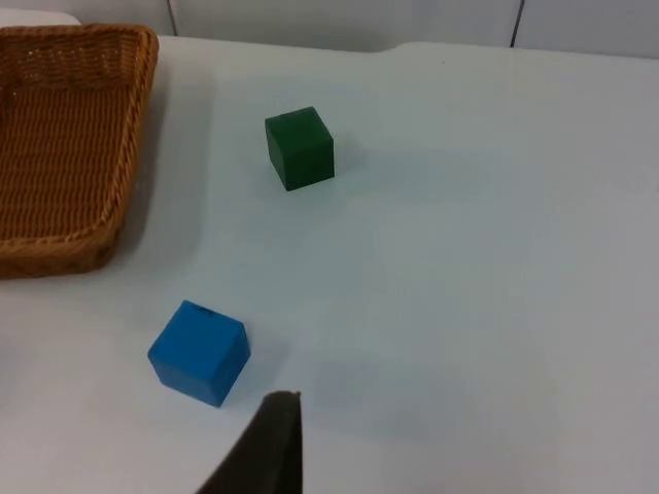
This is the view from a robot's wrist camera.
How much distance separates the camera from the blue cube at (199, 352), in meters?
Approx. 0.434 meters

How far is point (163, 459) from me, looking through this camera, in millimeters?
Approx. 437 millimeters

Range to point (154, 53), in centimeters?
Approx. 61.1 centimeters

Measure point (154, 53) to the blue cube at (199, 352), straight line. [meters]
Approx. 0.329 meters

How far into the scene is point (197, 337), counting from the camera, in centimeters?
Approx. 44.1 centimeters

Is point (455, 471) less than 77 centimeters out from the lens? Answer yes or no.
Yes

